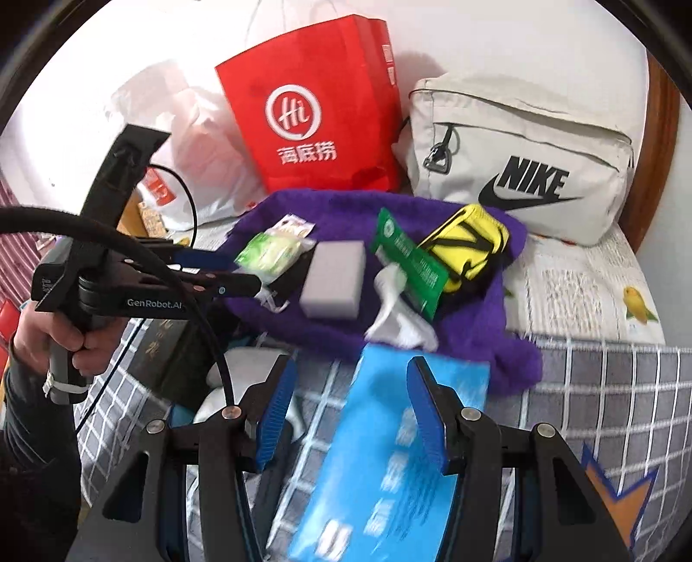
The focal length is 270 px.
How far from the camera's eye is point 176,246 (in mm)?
200

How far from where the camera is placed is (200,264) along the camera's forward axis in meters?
0.222

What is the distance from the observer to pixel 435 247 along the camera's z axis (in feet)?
0.830

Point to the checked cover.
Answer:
(606, 381)

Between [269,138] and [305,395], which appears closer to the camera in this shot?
[305,395]

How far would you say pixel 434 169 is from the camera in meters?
0.286

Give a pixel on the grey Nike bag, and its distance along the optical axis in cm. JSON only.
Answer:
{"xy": [523, 156], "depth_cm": 22.8}

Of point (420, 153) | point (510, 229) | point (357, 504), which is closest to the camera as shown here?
point (357, 504)

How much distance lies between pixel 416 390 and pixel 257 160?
16.63 inches

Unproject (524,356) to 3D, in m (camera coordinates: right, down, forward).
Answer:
(0.140, 0.050, 0.179)

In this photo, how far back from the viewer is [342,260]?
0.266 metres

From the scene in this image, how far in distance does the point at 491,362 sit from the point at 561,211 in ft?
0.752

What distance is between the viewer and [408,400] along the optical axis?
0.148 meters

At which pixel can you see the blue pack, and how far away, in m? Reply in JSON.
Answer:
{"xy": [389, 454], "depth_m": 0.130}

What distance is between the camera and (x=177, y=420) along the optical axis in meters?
0.222

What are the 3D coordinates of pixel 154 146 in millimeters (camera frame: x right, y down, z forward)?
(-105, -79, 97)

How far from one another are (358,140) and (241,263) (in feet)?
0.705

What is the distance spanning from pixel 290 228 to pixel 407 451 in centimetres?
32.3

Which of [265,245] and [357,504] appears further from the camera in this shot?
[265,245]

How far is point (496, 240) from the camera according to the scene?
0.715ft
